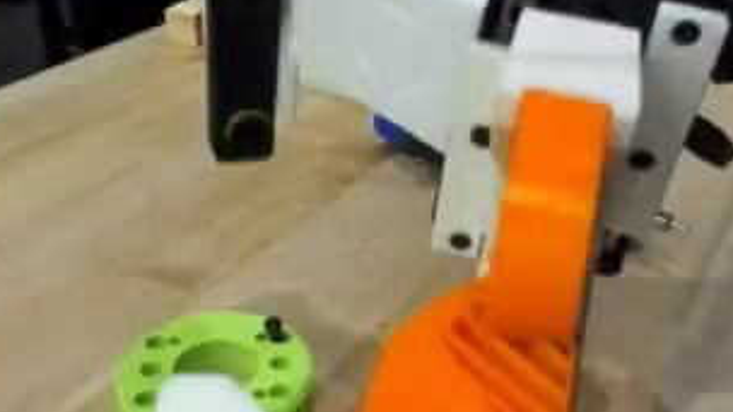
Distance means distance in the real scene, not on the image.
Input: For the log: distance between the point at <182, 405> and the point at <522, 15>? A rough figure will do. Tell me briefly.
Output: Close to 155 millimeters.
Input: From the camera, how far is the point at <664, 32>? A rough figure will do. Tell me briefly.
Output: Looks like 233 millimeters.
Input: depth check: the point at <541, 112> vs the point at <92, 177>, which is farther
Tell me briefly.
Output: That's the point at <92, 177>.
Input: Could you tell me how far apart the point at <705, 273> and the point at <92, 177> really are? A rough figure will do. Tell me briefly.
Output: 388 millimeters
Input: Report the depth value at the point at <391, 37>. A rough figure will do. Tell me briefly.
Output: About 298 millimeters from the camera.
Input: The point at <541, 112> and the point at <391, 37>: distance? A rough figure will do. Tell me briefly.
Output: Roughly 116 millimeters in a straight line.
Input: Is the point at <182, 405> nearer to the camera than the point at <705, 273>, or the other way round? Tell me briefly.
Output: The point at <182, 405> is nearer.
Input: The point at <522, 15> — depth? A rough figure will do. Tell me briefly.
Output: The point at <522, 15> sits about 254 millimeters away.
